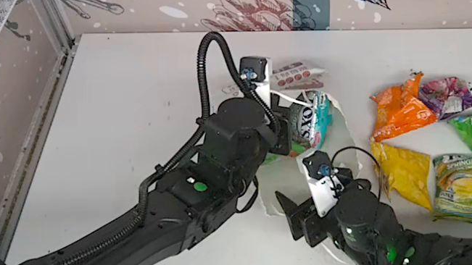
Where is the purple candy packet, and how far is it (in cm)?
(437, 90), 103.6 cm
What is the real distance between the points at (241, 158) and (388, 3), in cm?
71.0
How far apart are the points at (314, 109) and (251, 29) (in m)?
0.37
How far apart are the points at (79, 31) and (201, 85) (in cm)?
78.0
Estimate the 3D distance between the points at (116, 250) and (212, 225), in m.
0.13
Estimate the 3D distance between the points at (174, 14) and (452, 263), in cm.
85.6
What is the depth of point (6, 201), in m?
1.02
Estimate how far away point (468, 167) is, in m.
0.93
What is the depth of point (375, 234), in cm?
63.7
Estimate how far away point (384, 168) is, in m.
0.94
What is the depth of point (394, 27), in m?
1.25
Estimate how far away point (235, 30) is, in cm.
125.7
